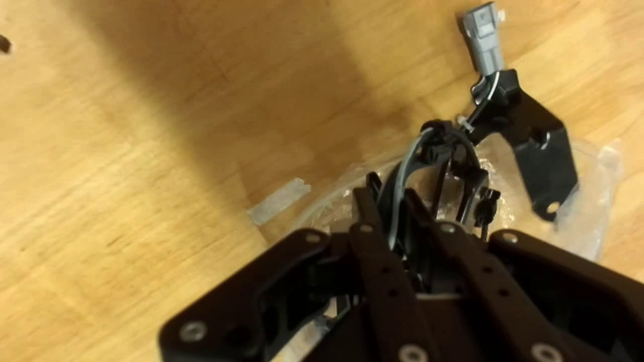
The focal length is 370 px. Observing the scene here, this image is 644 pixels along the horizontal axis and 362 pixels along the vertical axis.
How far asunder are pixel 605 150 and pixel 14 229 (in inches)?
14.75

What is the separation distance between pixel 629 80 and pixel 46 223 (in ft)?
1.22

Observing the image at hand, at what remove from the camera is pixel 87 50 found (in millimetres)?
182

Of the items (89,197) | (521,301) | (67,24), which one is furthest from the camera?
(89,197)

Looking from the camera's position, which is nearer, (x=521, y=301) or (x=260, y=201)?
(x=521, y=301)

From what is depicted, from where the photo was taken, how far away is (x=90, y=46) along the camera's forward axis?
0.597ft

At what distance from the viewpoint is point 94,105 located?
0.19 meters

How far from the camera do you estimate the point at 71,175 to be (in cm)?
20.0

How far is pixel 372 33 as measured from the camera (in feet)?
0.68

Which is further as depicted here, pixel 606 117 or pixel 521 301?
pixel 606 117

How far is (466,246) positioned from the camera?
0.373 ft

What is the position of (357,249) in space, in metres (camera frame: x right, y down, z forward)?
(0.010, 0.020, 0.111)

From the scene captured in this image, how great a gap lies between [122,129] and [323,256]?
0.473 ft

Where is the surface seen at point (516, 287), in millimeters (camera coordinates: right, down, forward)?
(48, 26, 91)

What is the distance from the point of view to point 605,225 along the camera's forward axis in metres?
0.27

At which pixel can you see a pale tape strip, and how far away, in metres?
(278,201), 0.229 metres

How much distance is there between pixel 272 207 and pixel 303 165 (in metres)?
0.03

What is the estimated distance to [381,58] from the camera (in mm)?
211

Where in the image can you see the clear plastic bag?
(585, 216)
